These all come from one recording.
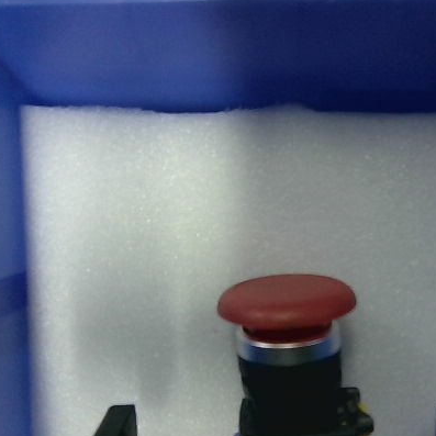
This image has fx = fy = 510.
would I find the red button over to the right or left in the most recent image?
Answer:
right
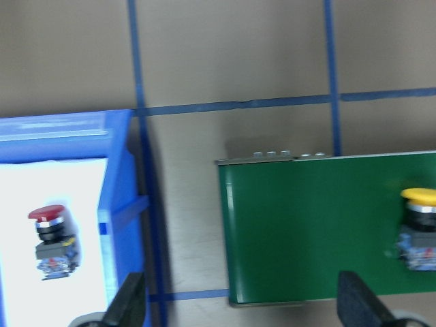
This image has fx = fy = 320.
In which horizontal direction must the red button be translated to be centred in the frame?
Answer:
right
